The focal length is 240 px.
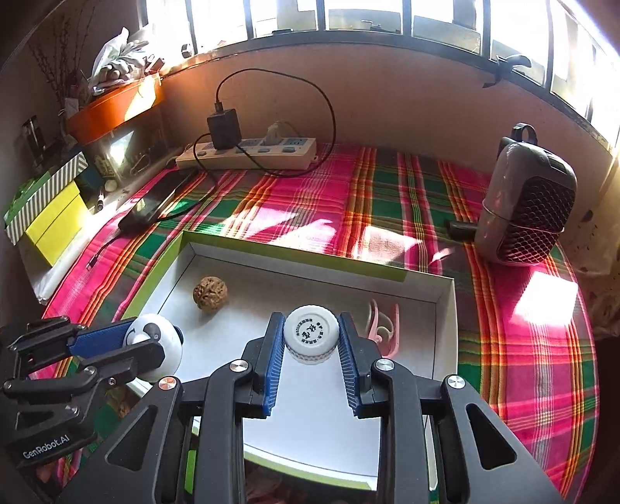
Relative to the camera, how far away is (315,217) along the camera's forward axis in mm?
262

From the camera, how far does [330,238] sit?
238 millimetres

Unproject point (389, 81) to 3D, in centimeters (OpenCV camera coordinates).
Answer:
(13.2, -29.2, 29.4)

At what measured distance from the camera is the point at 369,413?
2.60 inches

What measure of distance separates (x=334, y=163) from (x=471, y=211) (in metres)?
0.22

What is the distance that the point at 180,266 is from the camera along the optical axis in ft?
0.70

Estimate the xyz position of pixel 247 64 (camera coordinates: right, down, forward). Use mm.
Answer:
(-115, -368, 327)

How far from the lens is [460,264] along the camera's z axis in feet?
0.69

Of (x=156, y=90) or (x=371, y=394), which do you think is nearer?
(x=371, y=394)

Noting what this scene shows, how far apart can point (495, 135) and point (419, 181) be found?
197 millimetres

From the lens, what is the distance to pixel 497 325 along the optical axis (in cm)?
16.0

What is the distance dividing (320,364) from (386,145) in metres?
0.39

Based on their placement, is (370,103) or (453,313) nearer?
(453,313)

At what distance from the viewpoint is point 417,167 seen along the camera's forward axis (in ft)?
1.12

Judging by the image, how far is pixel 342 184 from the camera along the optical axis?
1.008 ft

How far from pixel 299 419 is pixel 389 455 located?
0.11 m

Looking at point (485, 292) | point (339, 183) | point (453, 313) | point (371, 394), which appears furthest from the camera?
point (339, 183)
